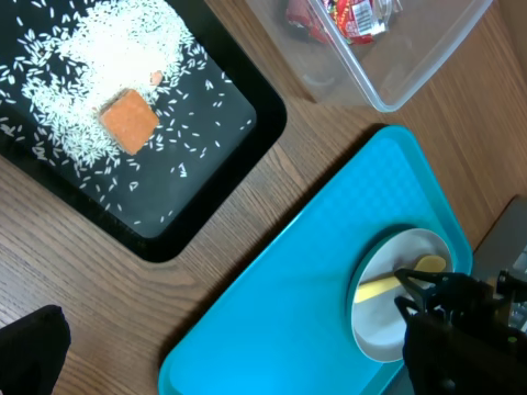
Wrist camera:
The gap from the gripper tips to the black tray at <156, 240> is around 9.9 in.
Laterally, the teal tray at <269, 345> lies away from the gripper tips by 1.5 in right.
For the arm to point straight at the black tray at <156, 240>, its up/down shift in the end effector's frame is 4.3 in down.
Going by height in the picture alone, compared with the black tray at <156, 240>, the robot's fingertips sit lower.
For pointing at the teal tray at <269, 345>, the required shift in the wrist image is down.
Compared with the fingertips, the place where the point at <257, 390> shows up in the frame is lower.
